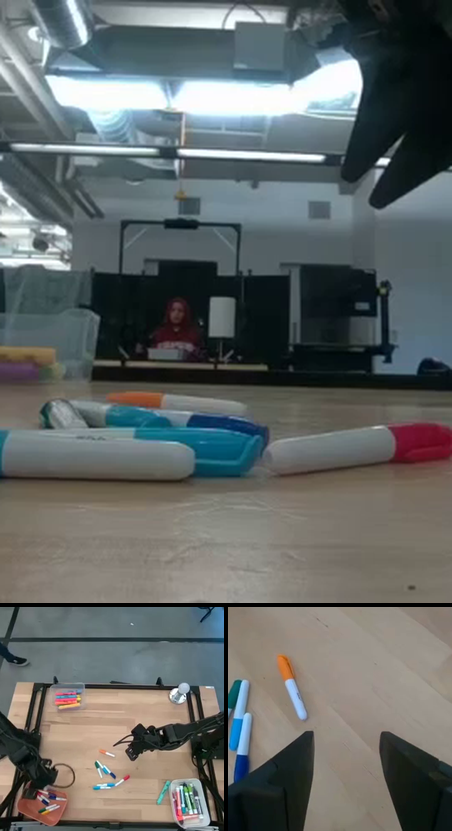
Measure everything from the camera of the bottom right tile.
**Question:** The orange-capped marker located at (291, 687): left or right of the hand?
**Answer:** Left!

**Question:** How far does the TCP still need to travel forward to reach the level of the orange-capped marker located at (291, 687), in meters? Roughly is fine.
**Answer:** Approx. 0.16 meters.

